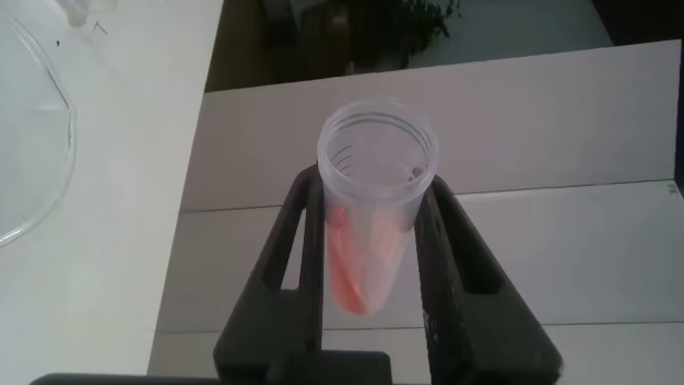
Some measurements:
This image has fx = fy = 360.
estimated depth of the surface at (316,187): 4.4 inches.
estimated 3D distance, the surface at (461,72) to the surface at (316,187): 42.8 inches.
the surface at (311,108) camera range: 44.6 inches.
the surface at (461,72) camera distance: 42.2 inches.
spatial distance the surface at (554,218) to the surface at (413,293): 18.1 inches.
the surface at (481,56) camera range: 135.0 inches.
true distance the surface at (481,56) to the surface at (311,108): 114.4 inches.
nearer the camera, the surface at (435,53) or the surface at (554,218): The surface at (554,218).
